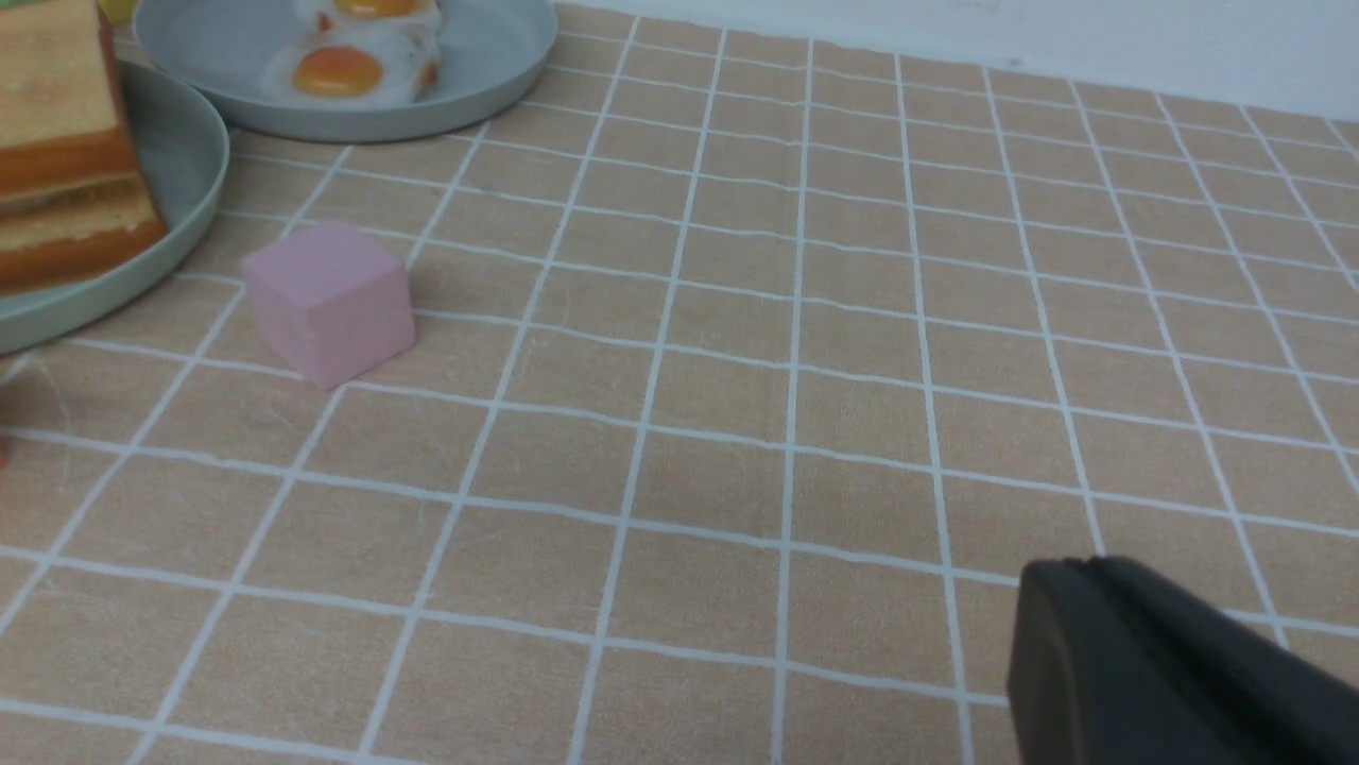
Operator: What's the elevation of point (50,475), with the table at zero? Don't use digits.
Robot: zero centimetres
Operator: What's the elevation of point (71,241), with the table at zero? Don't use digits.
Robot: two centimetres
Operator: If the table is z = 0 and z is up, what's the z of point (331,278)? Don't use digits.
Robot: three centimetres
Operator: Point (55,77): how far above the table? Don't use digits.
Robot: five centimetres
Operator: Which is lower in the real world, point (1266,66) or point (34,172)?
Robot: point (1266,66)
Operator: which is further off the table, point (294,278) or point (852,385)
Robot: point (294,278)
